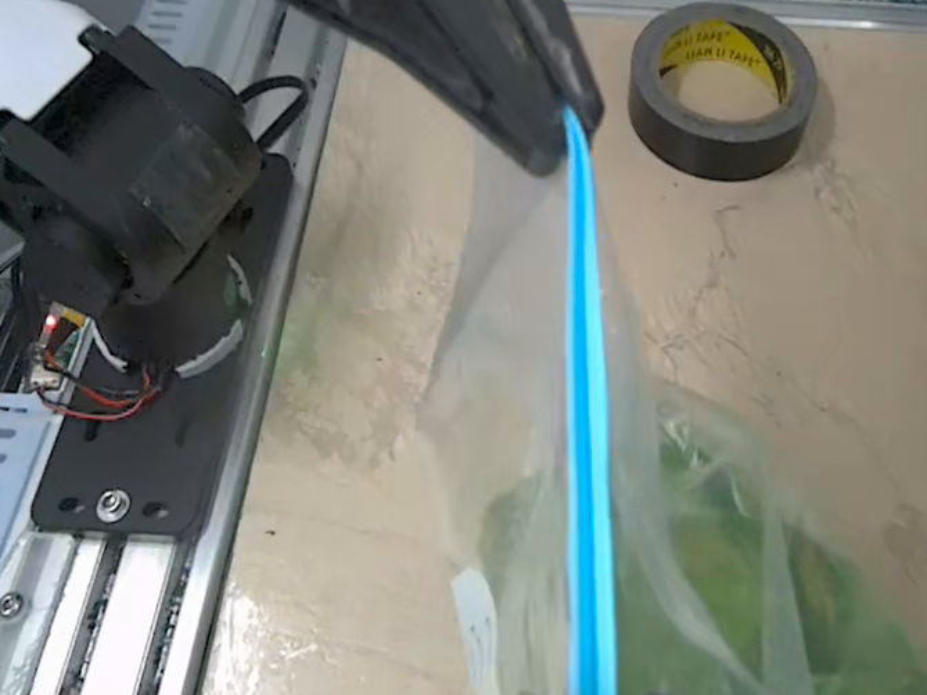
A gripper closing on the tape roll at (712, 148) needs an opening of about 10.3 centimetres.
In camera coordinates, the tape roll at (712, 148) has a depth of 50.9 centimetres.
